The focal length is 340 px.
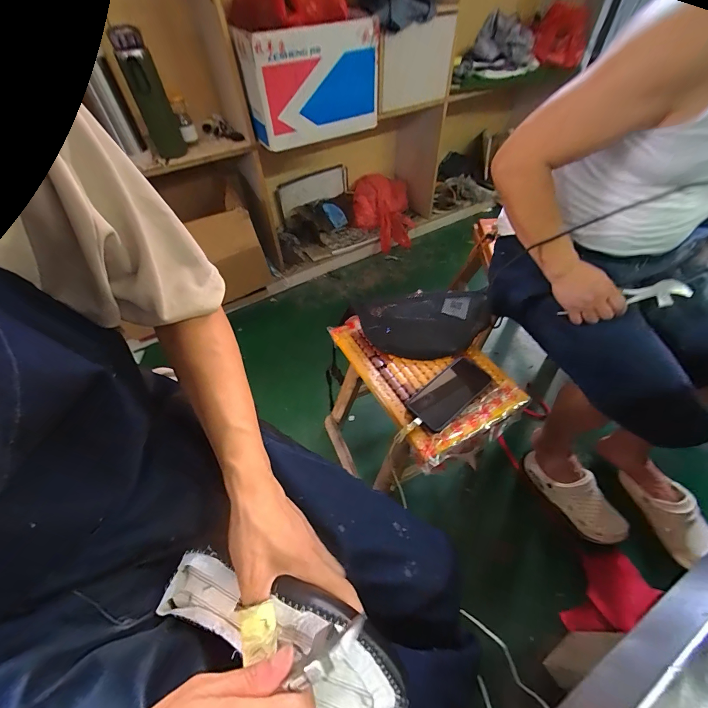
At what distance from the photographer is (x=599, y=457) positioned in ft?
3.221

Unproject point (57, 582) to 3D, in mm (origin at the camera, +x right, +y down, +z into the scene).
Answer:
(-272, 209, 308)

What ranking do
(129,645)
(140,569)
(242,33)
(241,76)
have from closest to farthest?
(129,645)
(140,569)
(242,33)
(241,76)

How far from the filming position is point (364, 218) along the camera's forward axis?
5.189 ft

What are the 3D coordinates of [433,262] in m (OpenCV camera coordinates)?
(0.386, -0.441, 1.627)

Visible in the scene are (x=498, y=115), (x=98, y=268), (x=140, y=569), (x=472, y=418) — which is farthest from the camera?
(x=498, y=115)

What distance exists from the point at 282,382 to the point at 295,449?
0.835 meters

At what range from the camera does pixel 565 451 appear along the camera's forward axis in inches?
35.27

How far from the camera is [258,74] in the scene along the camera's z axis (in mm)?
858

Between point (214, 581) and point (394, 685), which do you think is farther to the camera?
point (214, 581)

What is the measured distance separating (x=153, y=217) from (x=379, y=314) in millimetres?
493

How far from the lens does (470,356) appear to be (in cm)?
68.8

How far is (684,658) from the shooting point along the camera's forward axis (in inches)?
8.93

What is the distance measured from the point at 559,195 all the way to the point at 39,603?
89.0 centimetres

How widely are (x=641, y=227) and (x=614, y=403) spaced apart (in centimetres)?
32.9

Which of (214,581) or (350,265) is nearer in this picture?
(214,581)

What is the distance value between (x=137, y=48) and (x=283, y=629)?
1.209 m

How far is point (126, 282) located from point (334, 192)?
4.961 ft

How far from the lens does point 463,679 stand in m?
0.374

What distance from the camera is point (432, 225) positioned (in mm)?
1807

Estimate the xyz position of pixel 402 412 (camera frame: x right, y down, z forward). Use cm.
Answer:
(9.0, 10.8, 62.3)

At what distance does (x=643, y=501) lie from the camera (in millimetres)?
877
